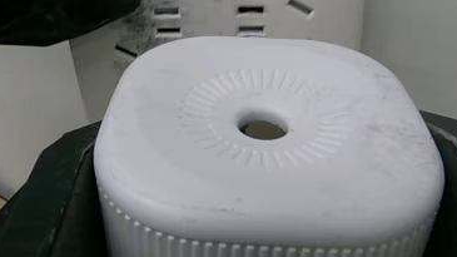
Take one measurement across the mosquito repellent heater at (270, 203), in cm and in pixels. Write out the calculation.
Real size ~ 4.9 cm
Opposite edges: (100, 203), (440, 203)
Size in the image = 440 - 100 = 340 px
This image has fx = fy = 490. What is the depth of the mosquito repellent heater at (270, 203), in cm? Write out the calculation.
Distance from the camera = focal length * real size / size in the image = 490 * 4.9 / 340 = 7.1 cm
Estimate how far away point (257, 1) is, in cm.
14.9
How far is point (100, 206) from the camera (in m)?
0.079
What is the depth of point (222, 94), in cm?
9.0
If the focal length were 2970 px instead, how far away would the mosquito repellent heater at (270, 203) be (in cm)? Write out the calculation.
Distance from the camera = focal length * real size / size in the image = 2970 * 4.9 / 340 = 42.8 cm
